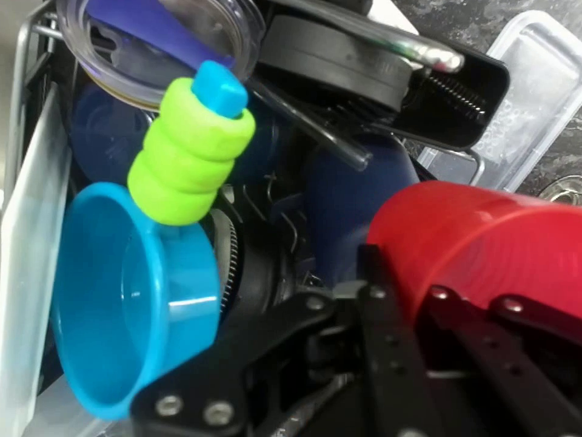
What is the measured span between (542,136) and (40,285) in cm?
52.6

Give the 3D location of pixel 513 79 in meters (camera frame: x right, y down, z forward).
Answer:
(0.232, -0.145, 0.457)

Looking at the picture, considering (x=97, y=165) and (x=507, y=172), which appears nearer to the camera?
(x=97, y=165)

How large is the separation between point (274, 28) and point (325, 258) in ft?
0.482

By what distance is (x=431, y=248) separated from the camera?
0.436 feet

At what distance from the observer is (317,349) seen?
11.9 centimetres

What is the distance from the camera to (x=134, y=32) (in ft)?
0.659

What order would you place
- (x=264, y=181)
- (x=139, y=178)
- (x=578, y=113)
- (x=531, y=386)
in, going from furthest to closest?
(x=578, y=113), (x=264, y=181), (x=139, y=178), (x=531, y=386)

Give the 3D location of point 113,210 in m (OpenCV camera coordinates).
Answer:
(-0.088, -0.004, 0.224)

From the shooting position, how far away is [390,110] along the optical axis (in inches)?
9.35

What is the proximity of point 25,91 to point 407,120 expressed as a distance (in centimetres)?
20.9

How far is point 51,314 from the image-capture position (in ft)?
0.777

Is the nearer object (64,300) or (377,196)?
(64,300)

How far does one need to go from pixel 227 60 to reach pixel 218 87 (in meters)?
0.054

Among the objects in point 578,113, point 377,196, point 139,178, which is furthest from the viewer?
point 578,113

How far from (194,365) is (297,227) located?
0.265 meters

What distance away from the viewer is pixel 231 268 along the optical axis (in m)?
0.254

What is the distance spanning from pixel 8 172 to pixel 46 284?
0.212ft

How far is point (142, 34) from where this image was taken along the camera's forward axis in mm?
201

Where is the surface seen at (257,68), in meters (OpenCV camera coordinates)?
(-0.016, -0.072, 0.214)

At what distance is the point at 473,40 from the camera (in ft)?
1.415

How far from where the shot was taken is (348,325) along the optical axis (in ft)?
0.401
